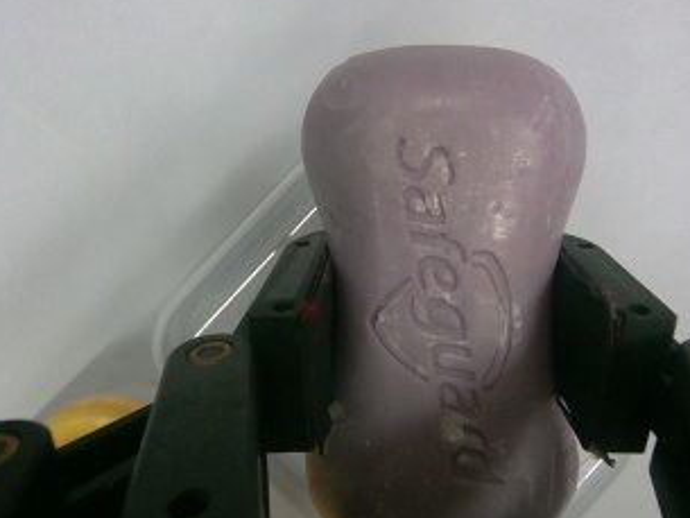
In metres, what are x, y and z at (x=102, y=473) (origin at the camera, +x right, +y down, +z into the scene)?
(-0.031, 0.028, 0.067)

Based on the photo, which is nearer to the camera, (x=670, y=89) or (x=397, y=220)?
(x=397, y=220)

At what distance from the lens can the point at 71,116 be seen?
175mm

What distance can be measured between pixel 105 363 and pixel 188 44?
4.37 inches

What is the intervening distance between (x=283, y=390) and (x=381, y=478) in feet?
0.070

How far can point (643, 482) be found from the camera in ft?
0.501

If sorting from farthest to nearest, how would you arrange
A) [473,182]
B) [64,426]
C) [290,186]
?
[290,186] > [64,426] > [473,182]

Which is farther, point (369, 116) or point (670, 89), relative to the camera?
point (670, 89)

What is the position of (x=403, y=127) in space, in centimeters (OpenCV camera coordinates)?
(0.9, -1.9, 7.1)

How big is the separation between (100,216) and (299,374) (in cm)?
13.1

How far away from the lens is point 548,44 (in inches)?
6.22

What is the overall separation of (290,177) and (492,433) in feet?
0.377

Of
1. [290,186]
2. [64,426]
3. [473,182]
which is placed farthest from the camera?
[290,186]

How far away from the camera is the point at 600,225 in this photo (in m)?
0.155

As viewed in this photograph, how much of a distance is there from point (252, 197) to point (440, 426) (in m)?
0.114

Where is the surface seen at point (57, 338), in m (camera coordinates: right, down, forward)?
(-0.095, 0.027, 0.174)

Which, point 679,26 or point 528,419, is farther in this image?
point 679,26

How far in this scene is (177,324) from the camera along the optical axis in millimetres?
170

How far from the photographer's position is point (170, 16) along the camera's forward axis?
0.172m

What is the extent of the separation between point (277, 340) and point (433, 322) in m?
0.022

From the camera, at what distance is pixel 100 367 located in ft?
0.565

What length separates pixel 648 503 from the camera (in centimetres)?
15.2

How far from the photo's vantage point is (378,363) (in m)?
0.074
